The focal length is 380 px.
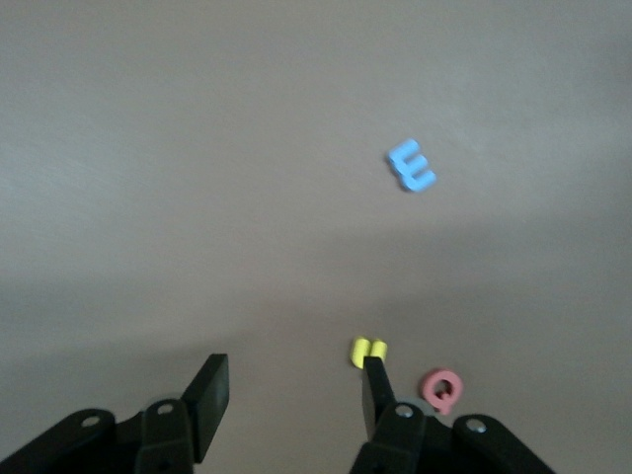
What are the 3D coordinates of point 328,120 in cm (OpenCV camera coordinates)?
(0.7, -9.1, 29.0)

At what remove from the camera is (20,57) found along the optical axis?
0.836ft

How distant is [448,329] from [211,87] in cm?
26.7

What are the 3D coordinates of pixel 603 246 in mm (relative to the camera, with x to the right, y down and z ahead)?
(254, 5, 338)

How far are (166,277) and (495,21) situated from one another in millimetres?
325

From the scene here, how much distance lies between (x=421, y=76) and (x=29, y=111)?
283mm

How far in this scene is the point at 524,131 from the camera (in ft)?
1.04

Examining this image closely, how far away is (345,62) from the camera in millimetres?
288

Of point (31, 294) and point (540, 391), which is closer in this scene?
point (31, 294)

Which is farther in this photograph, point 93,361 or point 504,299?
point 504,299

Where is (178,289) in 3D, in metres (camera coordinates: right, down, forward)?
(-0.104, 0.036, 0.283)

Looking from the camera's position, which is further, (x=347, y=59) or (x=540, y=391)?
(x=540, y=391)

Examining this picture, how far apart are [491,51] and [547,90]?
5.9 centimetres

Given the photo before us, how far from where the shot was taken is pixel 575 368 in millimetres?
344

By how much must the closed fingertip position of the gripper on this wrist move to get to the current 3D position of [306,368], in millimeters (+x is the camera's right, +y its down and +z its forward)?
(0, 39, 140)

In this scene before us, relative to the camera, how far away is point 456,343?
323 mm

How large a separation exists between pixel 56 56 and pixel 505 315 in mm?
394

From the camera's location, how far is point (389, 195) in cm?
30.3

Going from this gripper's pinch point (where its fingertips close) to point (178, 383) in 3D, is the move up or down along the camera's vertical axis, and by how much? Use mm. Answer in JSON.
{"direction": "down", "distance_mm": 46}

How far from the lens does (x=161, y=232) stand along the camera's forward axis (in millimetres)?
278

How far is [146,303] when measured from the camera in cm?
28.0

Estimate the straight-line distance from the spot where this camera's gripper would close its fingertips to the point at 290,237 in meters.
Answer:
0.14

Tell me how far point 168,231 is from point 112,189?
0.159 feet

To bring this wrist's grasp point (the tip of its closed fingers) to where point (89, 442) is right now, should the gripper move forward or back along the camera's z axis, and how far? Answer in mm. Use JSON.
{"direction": "back", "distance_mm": 66}

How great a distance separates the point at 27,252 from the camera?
265mm
